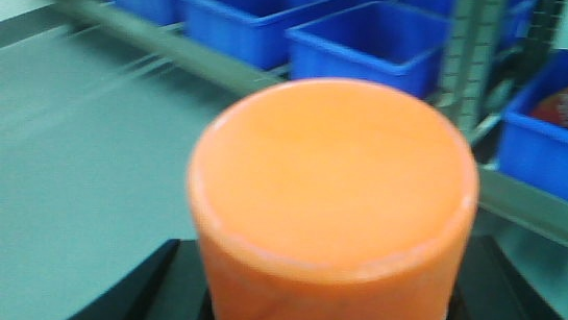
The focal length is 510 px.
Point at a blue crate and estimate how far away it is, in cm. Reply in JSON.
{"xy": [240, 17], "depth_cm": 147.4}
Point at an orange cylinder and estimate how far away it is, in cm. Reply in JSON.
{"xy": [331, 188], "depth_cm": 8.9}
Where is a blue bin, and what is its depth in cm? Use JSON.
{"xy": [388, 43], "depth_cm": 165.3}
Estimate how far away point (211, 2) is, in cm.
155.7
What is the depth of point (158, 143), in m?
1.800
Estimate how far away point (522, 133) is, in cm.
112.5
